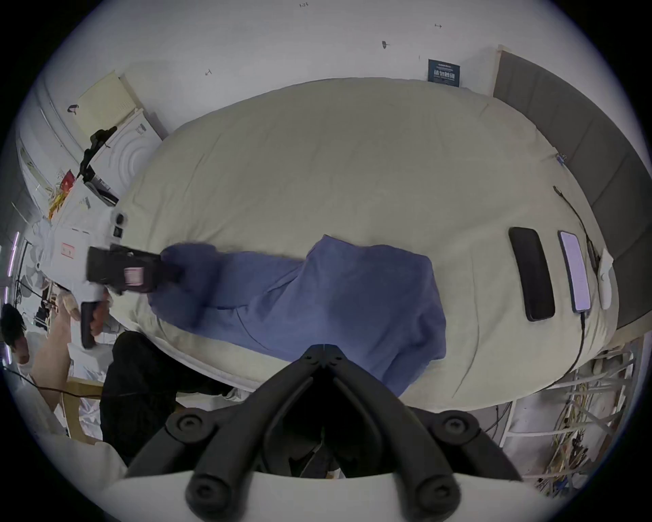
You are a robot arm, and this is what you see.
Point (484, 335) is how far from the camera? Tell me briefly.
Roughly 17.5cm.
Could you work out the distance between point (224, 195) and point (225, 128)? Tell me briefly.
Around 44.3cm.
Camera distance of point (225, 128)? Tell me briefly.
54.7cm from the camera.
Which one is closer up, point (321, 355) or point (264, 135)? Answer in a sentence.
Point (321, 355) is in front.
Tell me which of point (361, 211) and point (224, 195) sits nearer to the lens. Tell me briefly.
Looks like point (361, 211).
